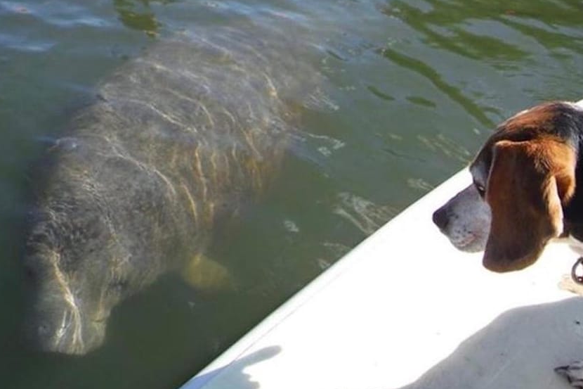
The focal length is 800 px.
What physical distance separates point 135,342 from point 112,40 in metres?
3.38

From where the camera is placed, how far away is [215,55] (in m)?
6.24

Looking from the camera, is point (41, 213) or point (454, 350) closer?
point (454, 350)

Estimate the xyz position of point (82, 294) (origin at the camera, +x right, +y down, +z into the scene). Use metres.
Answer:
(-1.14, 0.54, 4.32)

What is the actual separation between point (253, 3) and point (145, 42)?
1300 mm

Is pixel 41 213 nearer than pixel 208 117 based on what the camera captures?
Yes

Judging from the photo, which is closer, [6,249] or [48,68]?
[6,249]

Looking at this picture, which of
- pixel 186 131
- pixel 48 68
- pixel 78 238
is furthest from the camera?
pixel 48 68

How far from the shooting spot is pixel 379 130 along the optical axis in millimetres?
6001

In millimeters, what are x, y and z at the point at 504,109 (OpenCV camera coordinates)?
(1692, -675, 6339)

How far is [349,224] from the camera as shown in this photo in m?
5.15

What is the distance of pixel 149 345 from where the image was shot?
4.33 meters

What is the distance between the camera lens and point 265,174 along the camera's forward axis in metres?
5.44

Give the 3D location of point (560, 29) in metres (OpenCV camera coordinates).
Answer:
(2.59, -1.58, 7.68)

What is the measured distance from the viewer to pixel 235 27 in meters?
6.92

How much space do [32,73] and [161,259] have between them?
2.41 meters

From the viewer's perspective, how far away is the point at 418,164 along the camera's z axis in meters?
5.69

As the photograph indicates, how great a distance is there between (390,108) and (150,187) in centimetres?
222

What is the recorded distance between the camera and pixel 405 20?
7.65 meters

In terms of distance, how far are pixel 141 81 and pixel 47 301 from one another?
2.10 meters

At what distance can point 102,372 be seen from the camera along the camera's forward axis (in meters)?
4.17

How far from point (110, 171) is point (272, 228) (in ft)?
3.51

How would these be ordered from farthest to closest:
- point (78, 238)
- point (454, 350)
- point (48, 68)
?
1. point (48, 68)
2. point (78, 238)
3. point (454, 350)
